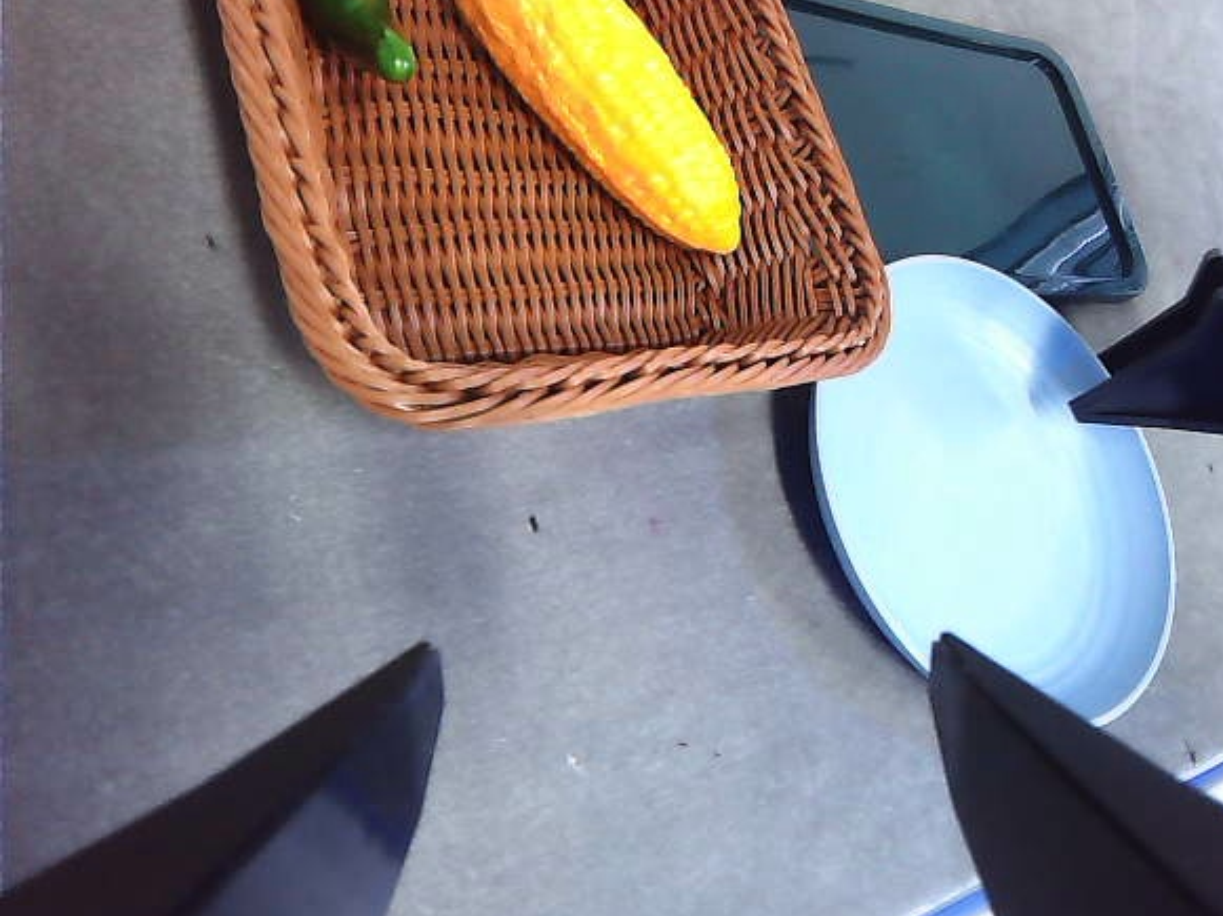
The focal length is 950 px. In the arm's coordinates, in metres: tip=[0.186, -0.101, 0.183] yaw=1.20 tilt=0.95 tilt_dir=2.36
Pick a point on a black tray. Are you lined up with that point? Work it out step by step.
Black tray: at (946, 129)
Where the gripper would land, going straight down: (389, 811)
Offset right in the picture ≈ 0.233 m
Offset up in the picture ≈ 0.337 m
Picture right, in the arm's axes = (cos(yaw), sin(yaw)) = (cos(1.20), sin(1.20)) = (0.362, 0.932)
Picture up, in the arm's axes = (-sin(yaw), cos(yaw)) = (-0.932, 0.362)
Move = offset right * picture right + offset up * picture up = 0.233 * (0.362, 0.932) + 0.337 * (-0.932, 0.362) = (-0.230, 0.339) m
New position = tip + move = (0.186, -0.101) + (-0.230, 0.339) = (-0.044, 0.238) m
Distance to move = sqrt((-0.230)^2 + 0.339^2) = 0.410 m
Lined up (within 0.02 m)? 0.410 >= 0.02, so no
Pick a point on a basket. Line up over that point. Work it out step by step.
Basket: at (613, 359)
Where the gripper would land, going straight down: (389, 811)
Offset right in the picture ≈ 0.028 m
Offset up in the picture ≈ 0.108 m
Picture right, in the arm's axes = (cos(yaw), sin(yaw)) = (cos(1.20), sin(1.20)) = (0.362, 0.932)
Picture up, in the arm's axes = (-sin(yaw), cos(yaw)) = (-0.932, 0.362)
Move = offset right * picture right + offset up * picture up = 0.028 * (0.362, 0.932) + 0.108 * (-0.932, 0.362) = (-0.091, 0.065) m
New position = tip + move = (0.186, -0.101) + (-0.091, 0.065) = (0.095, -0.036) m
Distance to move = sqrt((-0.091)^2 + 0.065^2) = 0.112 m
Lined up before the move (within 0.02 m)? 0.112 >= 0.02, so no
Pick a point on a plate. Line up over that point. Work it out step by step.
Plate: at (990, 498)
Where the gripper would land, going straight down: (389, 811)
Offset right in the picture ≈ 0.238 m
Offset up in the picture ≈ 0.138 m
Picture right, in the arm's axes = (cos(yaw), sin(yaw)) = (cos(1.20), sin(1.20)) = (0.362, 0.932)
Picture up, in the arm's axes = (-sin(yaw), cos(yaw)) = (-0.932, 0.362)
Move = offset right * picture right + offset up * picture up = 0.238 * (0.362, 0.932) + 0.138 * (-0.932, 0.362) = (-0.042, 0.272) m
New position = tip + move = (0.186, -0.101) + (-0.042, 0.272) = (0.144, 0.171) m
Distance to move = sqrt((-0.042)^2 + 0.272^2) = 0.275 m
Lined up before the move (within 0.02 m)? 0.275 >= 0.02, so no
